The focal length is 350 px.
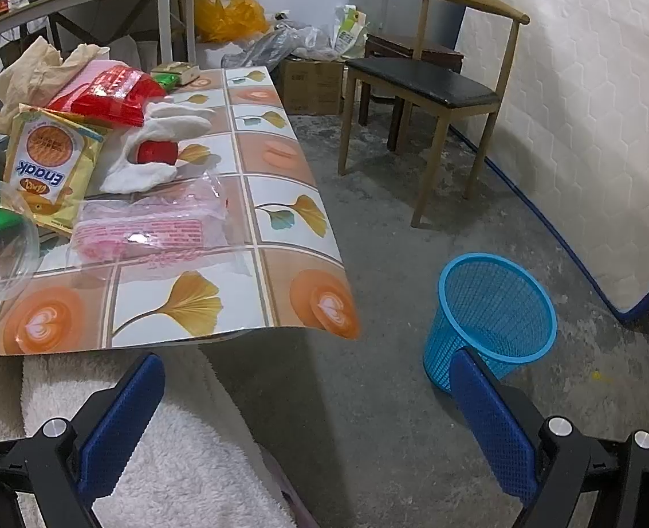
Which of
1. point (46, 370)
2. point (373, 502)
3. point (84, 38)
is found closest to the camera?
point (46, 370)

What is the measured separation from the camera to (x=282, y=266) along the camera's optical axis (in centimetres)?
24.0

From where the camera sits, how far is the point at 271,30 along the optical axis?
5.688ft

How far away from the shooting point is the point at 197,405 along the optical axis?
222 millimetres

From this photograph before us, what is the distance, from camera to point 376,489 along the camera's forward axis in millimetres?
536

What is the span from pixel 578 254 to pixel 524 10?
1.047 metres

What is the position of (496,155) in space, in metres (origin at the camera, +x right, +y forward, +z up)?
(0.787, 1.411, 0.484)

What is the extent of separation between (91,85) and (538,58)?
4.952 feet

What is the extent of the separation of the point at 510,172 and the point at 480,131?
0.279 metres

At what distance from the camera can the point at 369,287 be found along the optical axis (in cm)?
88.5

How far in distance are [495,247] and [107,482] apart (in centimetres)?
116.8

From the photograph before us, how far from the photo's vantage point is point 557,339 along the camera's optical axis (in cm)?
80.6

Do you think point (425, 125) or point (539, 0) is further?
point (425, 125)

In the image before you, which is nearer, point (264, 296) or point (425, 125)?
point (264, 296)

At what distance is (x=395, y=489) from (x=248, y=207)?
22.02 inches

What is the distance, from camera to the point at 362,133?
5.064ft

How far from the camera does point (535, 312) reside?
2.031ft

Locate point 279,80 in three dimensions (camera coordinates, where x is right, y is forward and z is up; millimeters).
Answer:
(-204, 1512, 873)

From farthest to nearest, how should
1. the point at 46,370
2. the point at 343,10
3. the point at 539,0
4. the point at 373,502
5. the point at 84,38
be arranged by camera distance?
the point at 343,10 > the point at 84,38 > the point at 539,0 > the point at 373,502 > the point at 46,370

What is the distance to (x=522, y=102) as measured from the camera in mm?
1194

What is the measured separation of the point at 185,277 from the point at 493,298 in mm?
685

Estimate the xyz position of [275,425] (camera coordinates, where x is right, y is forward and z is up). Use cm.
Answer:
(-8.8, 61.1, -30.4)

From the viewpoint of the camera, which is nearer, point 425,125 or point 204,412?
point 204,412
